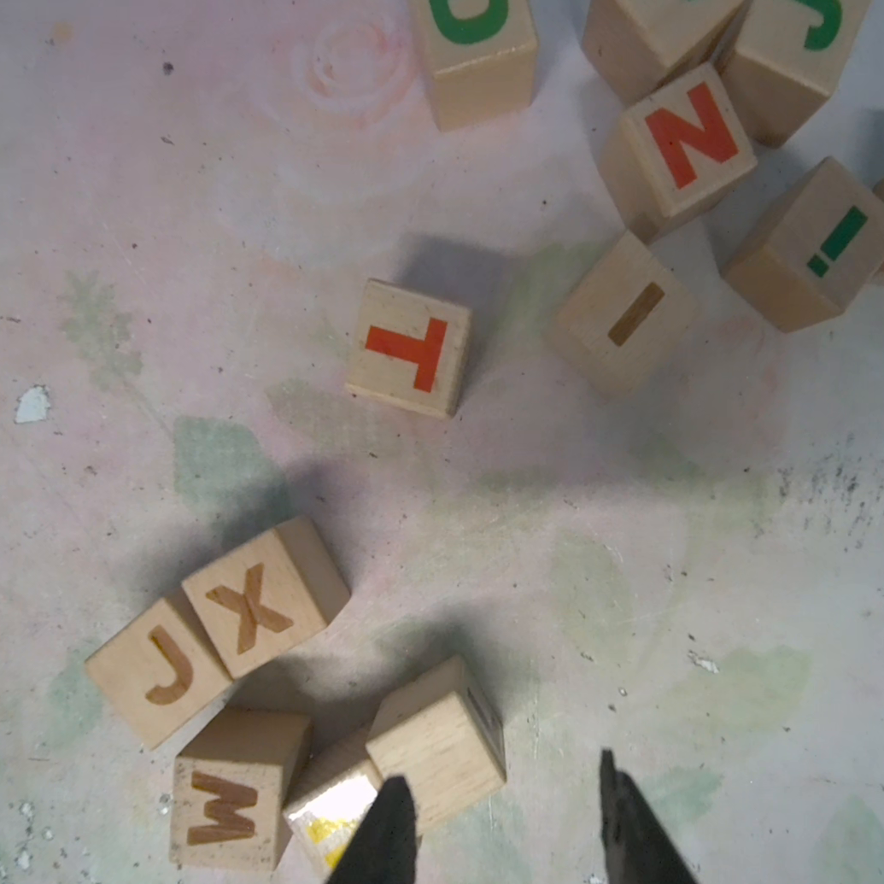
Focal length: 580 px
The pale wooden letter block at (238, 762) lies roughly ten centimetres from the fingertips.
